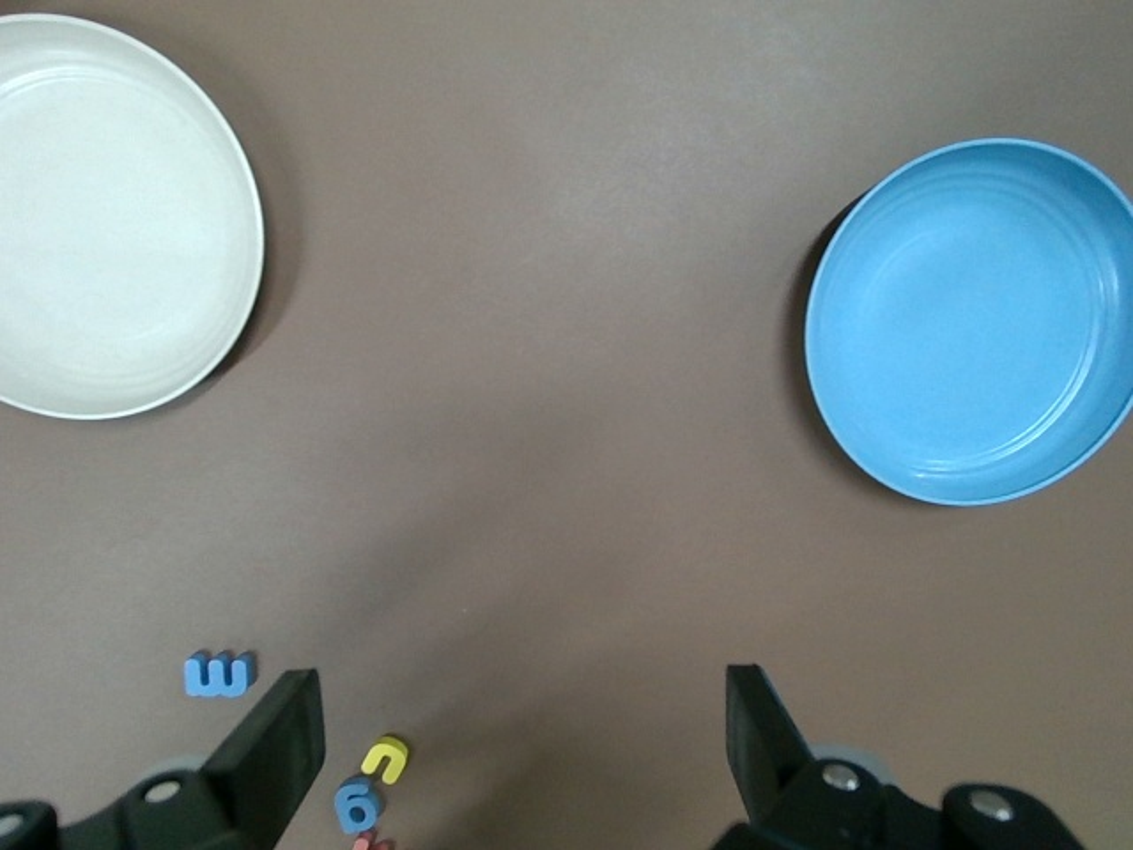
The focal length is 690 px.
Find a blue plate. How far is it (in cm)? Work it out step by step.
Location: (969, 310)
Opposite edges: (969, 142), (969, 503)
Apparent size = 503 - 142 = 361 px
True size ≈ 19.6 cm
Distance from the camera = focal length × true size / apparent size = 690 × 19.6 / 361 = 37.5 cm
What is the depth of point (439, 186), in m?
0.37
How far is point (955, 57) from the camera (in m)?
0.37
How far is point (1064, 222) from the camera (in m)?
0.38
